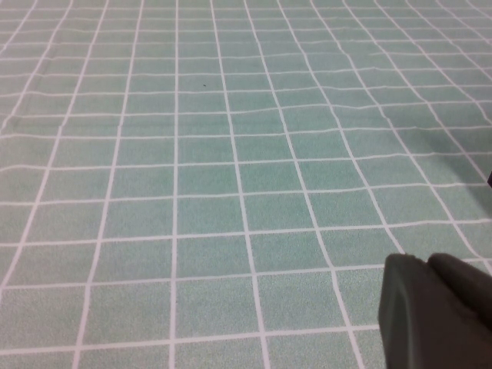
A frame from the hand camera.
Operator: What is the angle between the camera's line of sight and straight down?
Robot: 51°
